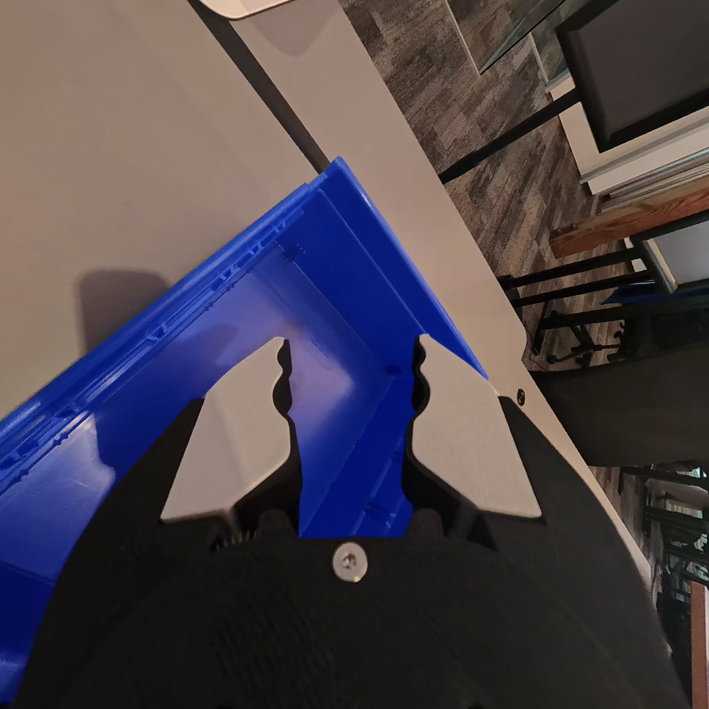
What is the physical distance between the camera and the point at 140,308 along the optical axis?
20.2cm

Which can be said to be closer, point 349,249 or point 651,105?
point 349,249

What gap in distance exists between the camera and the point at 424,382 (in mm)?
99

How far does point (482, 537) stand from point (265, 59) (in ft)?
1.255

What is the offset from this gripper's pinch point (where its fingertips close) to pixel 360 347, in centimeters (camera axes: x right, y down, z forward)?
(0.8, -0.1, 16.3)

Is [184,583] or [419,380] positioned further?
[419,380]

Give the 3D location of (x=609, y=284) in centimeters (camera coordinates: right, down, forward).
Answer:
(121.8, -33.4, 142.1)

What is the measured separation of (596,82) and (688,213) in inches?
91.23

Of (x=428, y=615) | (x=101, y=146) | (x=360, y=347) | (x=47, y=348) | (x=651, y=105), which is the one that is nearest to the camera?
(x=428, y=615)

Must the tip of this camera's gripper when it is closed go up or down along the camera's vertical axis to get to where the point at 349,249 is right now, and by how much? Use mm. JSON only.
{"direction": "up", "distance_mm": 74}

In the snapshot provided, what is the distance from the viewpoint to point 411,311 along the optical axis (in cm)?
24.6

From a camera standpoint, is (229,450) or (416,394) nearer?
(229,450)

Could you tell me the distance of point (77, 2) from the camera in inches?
7.54

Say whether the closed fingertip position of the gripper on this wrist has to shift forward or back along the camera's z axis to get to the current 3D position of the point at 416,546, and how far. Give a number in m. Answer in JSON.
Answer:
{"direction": "back", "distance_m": 0.093}

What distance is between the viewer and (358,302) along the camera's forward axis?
269 millimetres

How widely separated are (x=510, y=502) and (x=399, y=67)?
81.65 inches

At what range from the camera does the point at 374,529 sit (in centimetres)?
22.2

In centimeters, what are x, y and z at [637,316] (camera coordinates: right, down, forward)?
(173.2, -23.4, 182.3)

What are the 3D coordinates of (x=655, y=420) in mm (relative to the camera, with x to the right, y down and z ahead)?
(812, 179, 803)

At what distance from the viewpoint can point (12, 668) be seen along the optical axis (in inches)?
4.85

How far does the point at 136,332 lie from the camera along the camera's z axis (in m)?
0.119

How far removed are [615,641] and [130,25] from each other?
0.374m

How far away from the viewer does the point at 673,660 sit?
99.1 cm

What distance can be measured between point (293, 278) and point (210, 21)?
21.3cm

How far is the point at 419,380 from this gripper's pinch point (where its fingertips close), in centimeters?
5.3

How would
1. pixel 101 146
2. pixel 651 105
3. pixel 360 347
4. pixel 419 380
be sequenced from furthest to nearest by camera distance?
pixel 651 105 → pixel 360 347 → pixel 101 146 → pixel 419 380

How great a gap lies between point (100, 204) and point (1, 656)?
0.765 feet
